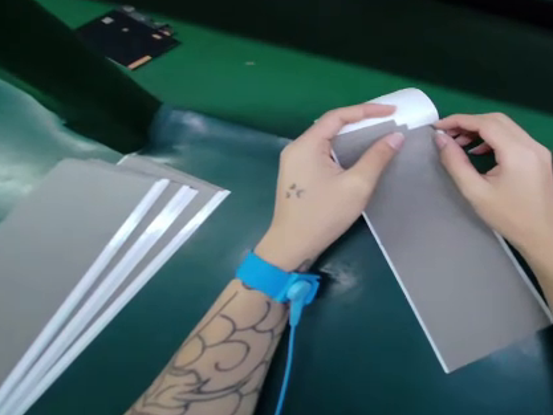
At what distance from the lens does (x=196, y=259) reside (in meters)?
0.390

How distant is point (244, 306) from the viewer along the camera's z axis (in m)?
0.303

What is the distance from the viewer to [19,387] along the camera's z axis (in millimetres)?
380

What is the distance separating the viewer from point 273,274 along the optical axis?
302mm

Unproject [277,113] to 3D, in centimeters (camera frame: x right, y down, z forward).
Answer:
(-0.2, -11.3, 39.0)

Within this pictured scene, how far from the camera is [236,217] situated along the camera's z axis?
39.4 cm

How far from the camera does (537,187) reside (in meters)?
0.261

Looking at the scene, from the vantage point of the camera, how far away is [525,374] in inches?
12.18

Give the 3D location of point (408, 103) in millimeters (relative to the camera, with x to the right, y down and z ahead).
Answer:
(98, -107, 309)

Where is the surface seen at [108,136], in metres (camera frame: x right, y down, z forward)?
(-0.123, -0.077, 0.375)

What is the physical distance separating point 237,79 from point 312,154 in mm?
174

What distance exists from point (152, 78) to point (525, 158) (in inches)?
14.15

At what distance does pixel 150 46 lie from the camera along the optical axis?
453 millimetres

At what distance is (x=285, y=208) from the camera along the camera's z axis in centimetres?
30.7
